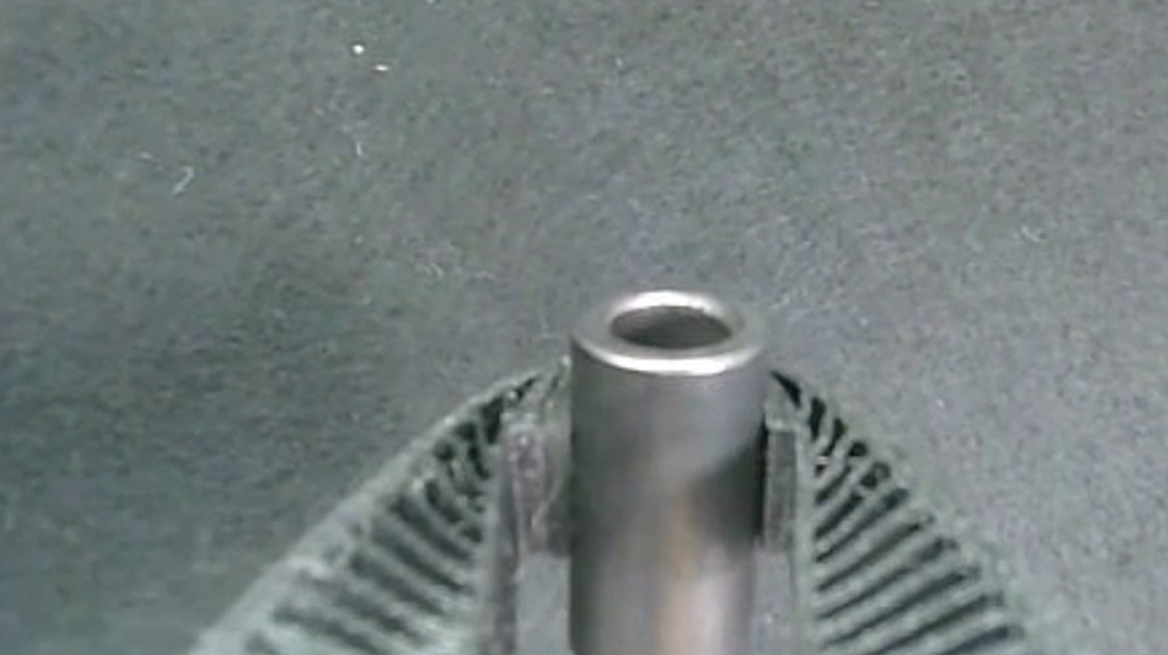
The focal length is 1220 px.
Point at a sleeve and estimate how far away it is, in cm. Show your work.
Position in the image: (664, 527)
Opposite edges: (567, 490), (760, 501)
Size in pixels = √((760 − 567)² + (501 − 490)²) = 193 px
Actual size ≈ 1.9 cm
Depth = focal length × actual size ÷ size in pixels = 1220 × 1.9 ÷ 193 = 12.0 cm
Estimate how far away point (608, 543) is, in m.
0.120
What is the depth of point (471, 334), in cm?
18.0
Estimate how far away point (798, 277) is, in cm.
19.5
